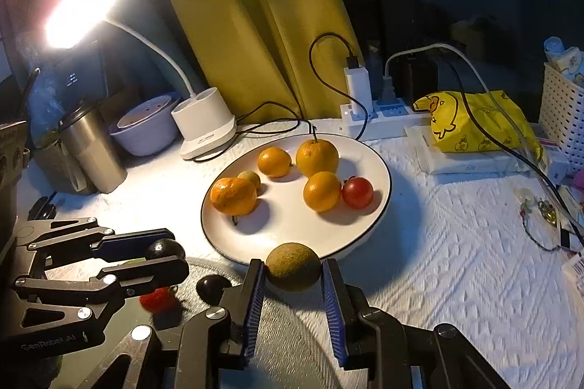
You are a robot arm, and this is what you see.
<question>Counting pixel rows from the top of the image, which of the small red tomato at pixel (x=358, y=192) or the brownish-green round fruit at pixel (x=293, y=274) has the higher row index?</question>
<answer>the brownish-green round fruit</answer>
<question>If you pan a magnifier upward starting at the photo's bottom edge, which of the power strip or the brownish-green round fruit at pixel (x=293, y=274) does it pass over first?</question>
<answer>the brownish-green round fruit</answer>
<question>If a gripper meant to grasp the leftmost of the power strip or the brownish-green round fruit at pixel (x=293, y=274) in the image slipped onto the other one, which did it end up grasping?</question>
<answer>the power strip</answer>
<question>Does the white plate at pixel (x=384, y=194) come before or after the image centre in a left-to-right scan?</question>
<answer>after</answer>
